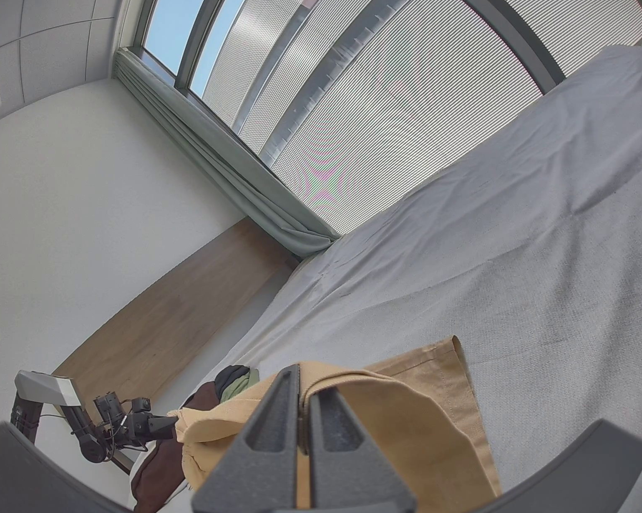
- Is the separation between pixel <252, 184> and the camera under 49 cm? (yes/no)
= No.
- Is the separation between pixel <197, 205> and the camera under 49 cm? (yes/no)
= No.
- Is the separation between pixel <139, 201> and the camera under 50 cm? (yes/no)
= No.
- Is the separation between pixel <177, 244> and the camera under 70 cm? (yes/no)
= No.
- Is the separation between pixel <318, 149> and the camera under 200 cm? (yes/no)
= Yes.
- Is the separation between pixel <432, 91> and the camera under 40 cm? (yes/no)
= No.
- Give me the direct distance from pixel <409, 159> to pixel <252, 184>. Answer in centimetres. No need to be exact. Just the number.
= 85
